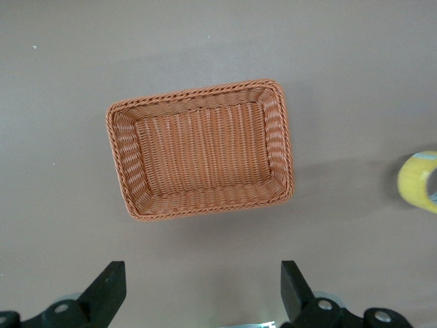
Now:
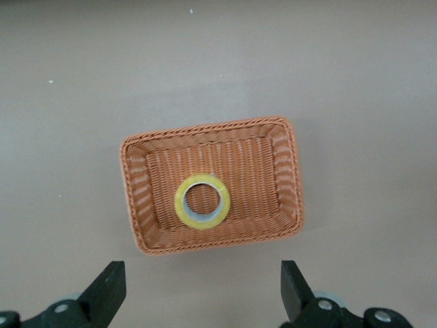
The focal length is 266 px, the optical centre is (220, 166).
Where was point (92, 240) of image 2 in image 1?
[87, 206]
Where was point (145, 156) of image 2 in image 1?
[133, 124]
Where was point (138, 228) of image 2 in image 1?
[128, 195]
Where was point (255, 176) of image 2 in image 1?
[245, 143]
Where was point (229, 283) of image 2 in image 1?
[220, 248]
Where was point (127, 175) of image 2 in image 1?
[115, 143]
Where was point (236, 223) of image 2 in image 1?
[227, 190]
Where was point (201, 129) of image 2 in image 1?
[187, 94]
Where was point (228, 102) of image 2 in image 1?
[217, 65]
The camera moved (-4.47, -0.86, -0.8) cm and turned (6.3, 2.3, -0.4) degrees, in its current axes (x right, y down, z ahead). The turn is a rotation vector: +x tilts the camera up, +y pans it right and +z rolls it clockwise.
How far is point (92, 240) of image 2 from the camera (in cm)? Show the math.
Match in image 1: (87, 206)
Lens distortion: small
With the camera's turn undone = (87, 206) rotated by (-6.3, -2.3, 0.4) degrees = (70, 237)
Disparity in x = 70 - 92 = -22 px
Pixels from centre = 70 - 220 = -150 px
Depth = (focal length * move right - pixels from centre * move ahead) / disparity = (266 * (-4.47) - (-150) * (-0.8)) / (-22) = (-1189.02 - 120) / (-22) = -1309.02 / (-22) = 59.5 cm
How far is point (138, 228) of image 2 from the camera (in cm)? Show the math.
Match in image 1: (128, 195)
Lens distortion: small
With the camera's turn undone = (128, 195) rotated by (-6.3, -2.3, 0.4) degrees = (114, 225)
Disparity in x = 114 - 138 = -24 px
Pixels from centre = 114 - 220 = -106 px
Depth = (focal length * move right - pixels from centre * move ahead) / disparity = (266 * (-4.47) - (-106) * (-0.8)) / (-24) = (-1189.02 - 84.8) / (-24) = -1273.82 / (-24) = 53.1 cm
